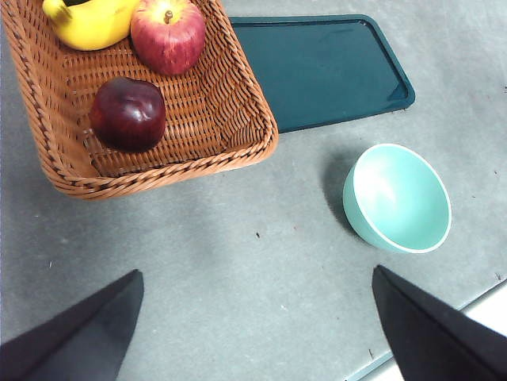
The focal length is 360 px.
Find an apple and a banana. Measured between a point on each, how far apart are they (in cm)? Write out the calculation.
Apple: at (168, 34), depth ~ 32.6 cm
Banana: at (90, 23), depth ~ 31.5 cm
Gap in the image plane ~ 6.5 cm
Depth gap = 32.6 - 31.5 = 1.1 cm
Straight-line distance = sqrt(gap in the image plane**2 + depth gap**2) = sqrt(6.5**2 + 1.1**2) = 6.6 cm
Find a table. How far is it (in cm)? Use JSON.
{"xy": [237, 262], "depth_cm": 34.4}
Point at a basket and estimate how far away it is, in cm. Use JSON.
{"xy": [237, 104], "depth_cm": 36.2}
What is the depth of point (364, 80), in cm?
50.2
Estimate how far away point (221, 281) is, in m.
0.332
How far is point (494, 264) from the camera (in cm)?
46.2
